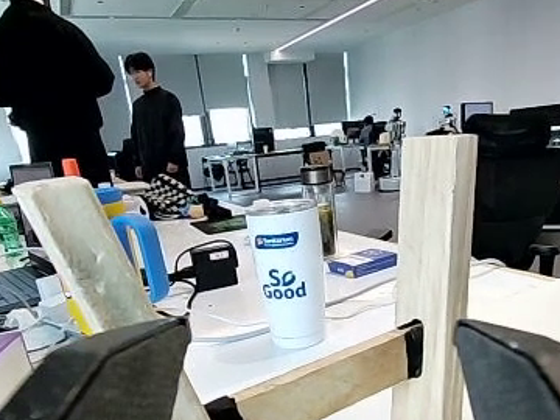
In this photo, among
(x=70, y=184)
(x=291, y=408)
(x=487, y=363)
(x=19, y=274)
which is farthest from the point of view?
(x=19, y=274)

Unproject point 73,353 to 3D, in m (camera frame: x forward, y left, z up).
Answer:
(0.071, 0.031, -0.022)

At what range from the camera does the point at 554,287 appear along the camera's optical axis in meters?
0.621

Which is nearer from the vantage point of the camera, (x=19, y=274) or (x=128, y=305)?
(x=128, y=305)

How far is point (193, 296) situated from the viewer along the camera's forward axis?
31.21 inches

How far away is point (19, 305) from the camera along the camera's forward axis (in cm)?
82.4

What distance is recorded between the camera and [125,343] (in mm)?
75

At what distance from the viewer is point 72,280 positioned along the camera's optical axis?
5.79 inches

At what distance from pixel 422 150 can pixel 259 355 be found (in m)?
0.377

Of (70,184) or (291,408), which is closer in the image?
(70,184)

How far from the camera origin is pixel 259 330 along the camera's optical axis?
600 millimetres

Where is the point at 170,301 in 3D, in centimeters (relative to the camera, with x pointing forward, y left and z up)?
(76.5, 17.8, -14.9)

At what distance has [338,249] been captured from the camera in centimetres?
99.6

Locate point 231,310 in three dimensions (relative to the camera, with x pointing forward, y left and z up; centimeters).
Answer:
(70.4, 7.5, -15.2)

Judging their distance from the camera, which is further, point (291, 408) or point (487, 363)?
point (291, 408)

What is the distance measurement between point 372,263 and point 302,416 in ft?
2.076

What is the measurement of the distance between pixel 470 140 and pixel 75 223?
0.555ft

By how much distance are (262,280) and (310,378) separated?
34.5 centimetres

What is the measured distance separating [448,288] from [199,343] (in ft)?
1.449

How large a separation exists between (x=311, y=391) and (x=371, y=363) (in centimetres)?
3.5

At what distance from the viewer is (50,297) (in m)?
0.684

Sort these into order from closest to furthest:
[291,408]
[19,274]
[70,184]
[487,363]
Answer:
[487,363] → [70,184] → [291,408] → [19,274]

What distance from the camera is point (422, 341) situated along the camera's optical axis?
0.227 metres
